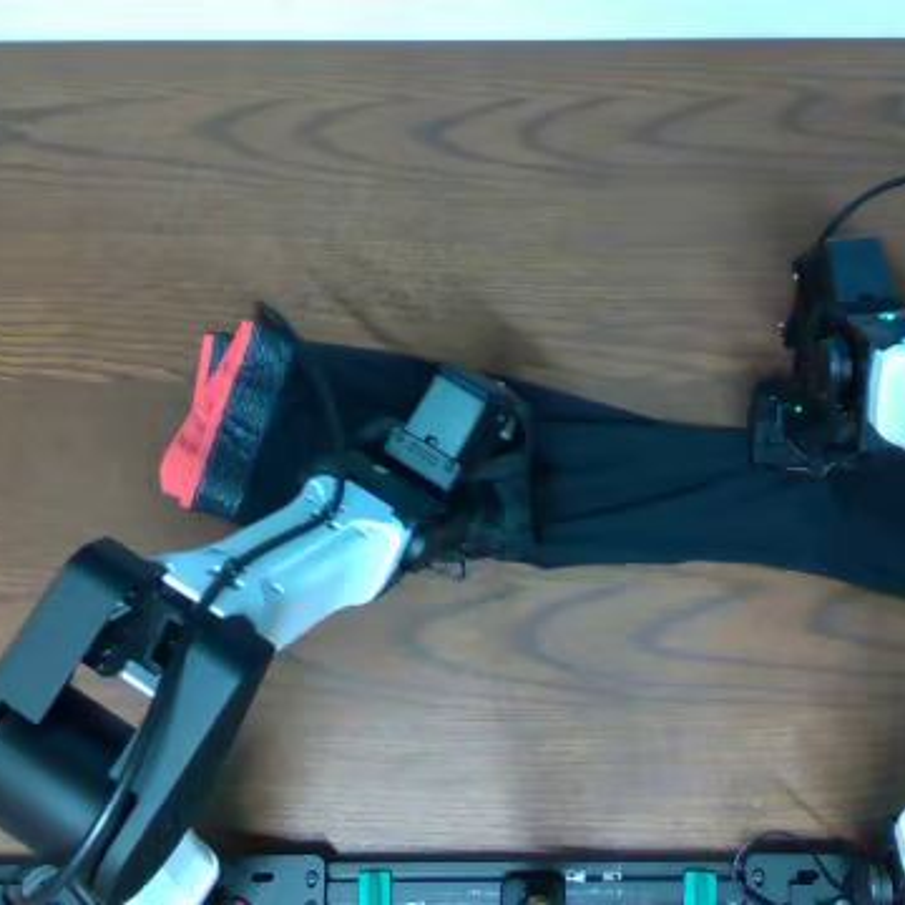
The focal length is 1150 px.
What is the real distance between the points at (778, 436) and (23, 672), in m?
0.570
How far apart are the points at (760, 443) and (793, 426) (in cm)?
3.0
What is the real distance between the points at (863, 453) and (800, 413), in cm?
7.4
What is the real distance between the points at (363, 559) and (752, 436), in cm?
36.6
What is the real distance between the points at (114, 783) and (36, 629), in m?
0.070
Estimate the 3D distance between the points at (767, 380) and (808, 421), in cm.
6.4
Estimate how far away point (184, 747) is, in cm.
45.0
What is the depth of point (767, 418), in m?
0.851
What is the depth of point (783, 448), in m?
0.846
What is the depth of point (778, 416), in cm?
85.1
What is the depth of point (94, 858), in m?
0.449
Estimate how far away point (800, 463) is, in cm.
84.4
